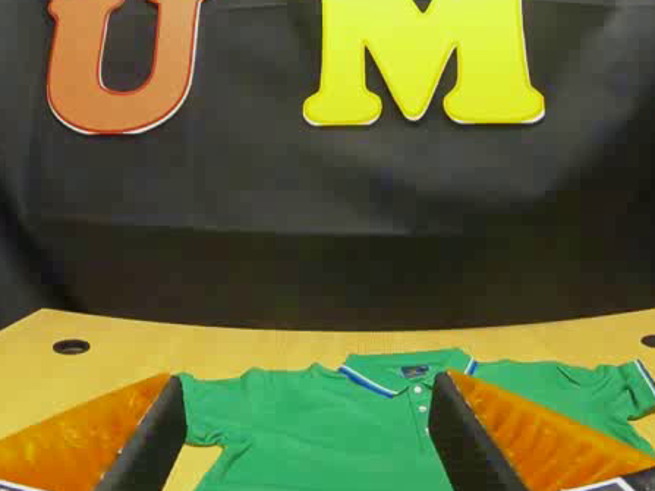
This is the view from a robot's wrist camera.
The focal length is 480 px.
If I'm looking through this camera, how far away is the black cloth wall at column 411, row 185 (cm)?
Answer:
64.4 centimetres.
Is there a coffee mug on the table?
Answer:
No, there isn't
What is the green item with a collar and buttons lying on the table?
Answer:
A polo shirt
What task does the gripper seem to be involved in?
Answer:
It seems to be handling or folding a piece of clothing laid out on a table.
